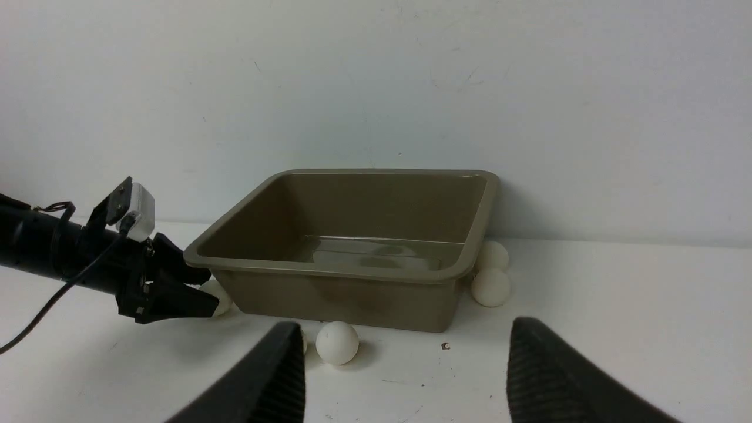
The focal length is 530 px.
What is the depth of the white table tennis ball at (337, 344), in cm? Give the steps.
True size ~ 4.0 cm
Opposite edges: (337, 321), (337, 365)
Size in pixels = 365 - 321 = 44 px
Distance from the camera = focal length * true size / size in pixels = 530 * 4.0 / 44 = 48.2 cm
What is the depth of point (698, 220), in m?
0.599
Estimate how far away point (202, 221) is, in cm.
84.6
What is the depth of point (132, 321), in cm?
64.0
